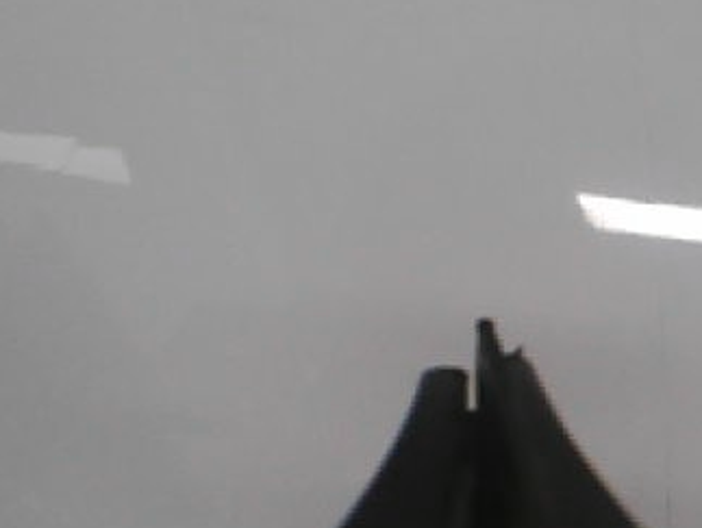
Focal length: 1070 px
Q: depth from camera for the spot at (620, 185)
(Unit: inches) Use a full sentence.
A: The spot at (620, 185) lies at roughly 13.2 inches from the camera.
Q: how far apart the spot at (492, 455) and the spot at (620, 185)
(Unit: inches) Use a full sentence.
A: The actual distance between the spot at (492, 455) and the spot at (620, 185) is close to 10.1 inches.
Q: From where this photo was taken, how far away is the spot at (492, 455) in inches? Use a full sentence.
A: The spot at (492, 455) sits 3.7 inches from the camera.
